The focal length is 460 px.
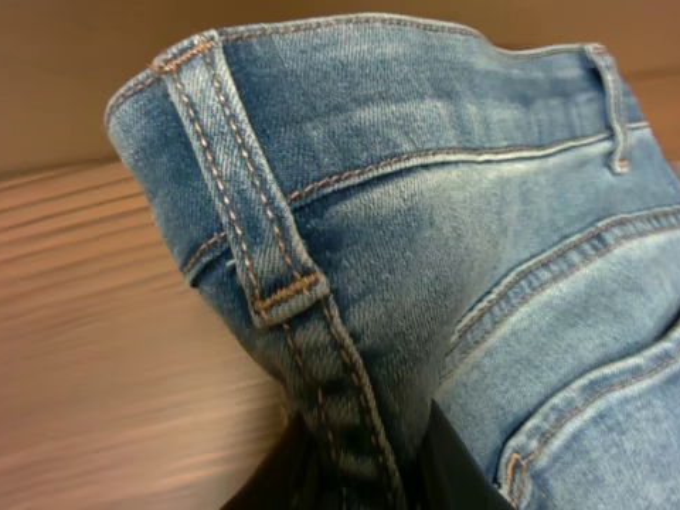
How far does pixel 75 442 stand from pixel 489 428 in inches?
6.90

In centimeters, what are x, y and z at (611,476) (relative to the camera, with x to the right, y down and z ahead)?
(12.0, 9.8, 19.5)

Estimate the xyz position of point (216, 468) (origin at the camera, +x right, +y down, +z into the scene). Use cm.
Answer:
(-5.2, 9.1, 19.8)

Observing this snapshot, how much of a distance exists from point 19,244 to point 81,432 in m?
0.094

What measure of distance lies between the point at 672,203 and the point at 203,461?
0.282 metres

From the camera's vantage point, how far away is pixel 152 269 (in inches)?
8.88

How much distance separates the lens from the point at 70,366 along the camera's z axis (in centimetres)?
20.8

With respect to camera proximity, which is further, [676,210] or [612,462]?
[676,210]

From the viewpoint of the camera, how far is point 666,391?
20.9cm

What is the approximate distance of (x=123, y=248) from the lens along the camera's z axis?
22.8cm

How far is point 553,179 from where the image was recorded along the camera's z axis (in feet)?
0.773

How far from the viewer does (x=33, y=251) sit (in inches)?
8.84

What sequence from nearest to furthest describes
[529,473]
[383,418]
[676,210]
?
[383,418], [529,473], [676,210]

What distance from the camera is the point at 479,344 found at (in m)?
0.204

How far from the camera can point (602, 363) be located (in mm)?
212

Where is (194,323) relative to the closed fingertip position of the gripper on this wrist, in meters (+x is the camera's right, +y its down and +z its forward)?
(-0.073, -0.002, 0.124)

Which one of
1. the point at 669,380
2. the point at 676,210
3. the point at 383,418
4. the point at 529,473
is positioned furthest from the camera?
the point at 676,210

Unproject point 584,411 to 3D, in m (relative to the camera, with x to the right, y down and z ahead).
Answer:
(0.111, 0.071, 0.201)

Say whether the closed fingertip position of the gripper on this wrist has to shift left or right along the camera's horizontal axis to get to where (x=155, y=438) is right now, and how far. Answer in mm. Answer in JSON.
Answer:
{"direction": "left", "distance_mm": 84}

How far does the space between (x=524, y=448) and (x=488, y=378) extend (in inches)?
1.28

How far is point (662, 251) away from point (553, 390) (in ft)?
0.354

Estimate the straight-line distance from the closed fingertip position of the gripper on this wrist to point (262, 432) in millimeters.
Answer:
124

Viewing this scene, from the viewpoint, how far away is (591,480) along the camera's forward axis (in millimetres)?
193

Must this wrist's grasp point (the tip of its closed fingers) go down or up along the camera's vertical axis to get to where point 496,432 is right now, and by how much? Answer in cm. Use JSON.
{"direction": "down", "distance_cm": 4.3}

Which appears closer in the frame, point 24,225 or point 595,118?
point 24,225

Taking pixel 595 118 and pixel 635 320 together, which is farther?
pixel 595 118

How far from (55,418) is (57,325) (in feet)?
0.133
